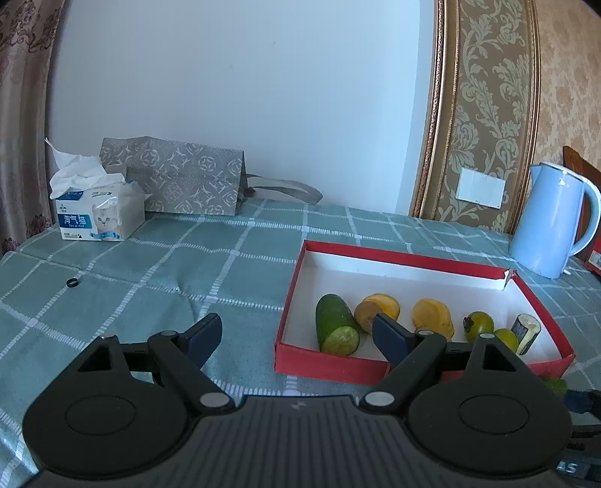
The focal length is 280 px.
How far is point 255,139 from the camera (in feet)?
2.376

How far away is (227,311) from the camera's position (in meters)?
0.265

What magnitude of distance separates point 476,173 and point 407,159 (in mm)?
209

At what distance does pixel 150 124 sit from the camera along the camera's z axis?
69.5cm

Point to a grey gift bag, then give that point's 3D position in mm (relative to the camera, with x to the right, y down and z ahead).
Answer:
[176, 180], at (-216, -125, 458)

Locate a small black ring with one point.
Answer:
[73,282]

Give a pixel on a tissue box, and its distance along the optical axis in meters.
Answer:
[97, 214], 0.332 meters

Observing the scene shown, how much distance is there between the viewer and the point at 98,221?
0.338m

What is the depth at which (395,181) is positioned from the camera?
0.765 meters

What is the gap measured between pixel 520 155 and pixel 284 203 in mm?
732

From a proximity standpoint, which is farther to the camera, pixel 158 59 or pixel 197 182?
pixel 158 59

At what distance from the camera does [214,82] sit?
65.3 cm

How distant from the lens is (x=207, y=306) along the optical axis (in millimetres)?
268

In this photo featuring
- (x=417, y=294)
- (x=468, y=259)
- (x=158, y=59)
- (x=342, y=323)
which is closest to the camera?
(x=342, y=323)

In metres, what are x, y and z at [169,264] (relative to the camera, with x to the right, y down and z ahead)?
(-0.161, 0.018, 0.327)

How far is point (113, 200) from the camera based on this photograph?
1.094 ft

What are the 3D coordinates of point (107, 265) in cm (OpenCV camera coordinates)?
(-24.4, 1.9, 30.2)

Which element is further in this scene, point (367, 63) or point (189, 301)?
point (367, 63)

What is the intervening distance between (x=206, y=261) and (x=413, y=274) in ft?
0.889

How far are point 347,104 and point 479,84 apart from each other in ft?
1.289
